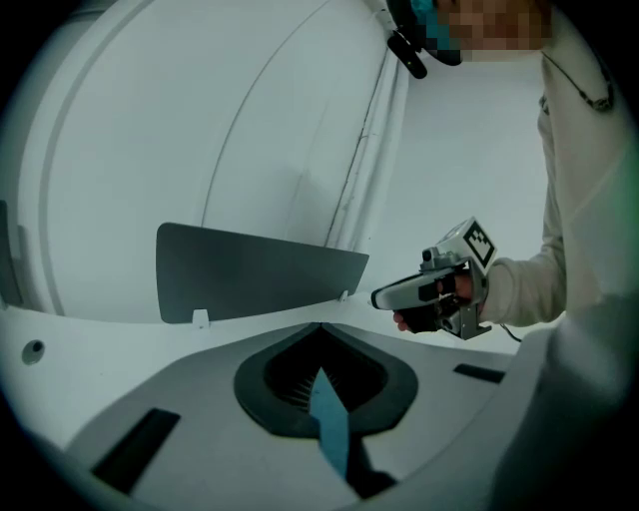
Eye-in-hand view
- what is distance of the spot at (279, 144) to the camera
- 0.409m from the camera.
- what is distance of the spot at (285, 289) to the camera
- 0.463m from the camera.
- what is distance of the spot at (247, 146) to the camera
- 0.348m from the camera.
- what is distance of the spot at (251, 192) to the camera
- 0.408m from the camera.
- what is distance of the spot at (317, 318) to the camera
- 0.528m from the camera.
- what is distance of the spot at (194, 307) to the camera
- 0.280m from the camera.
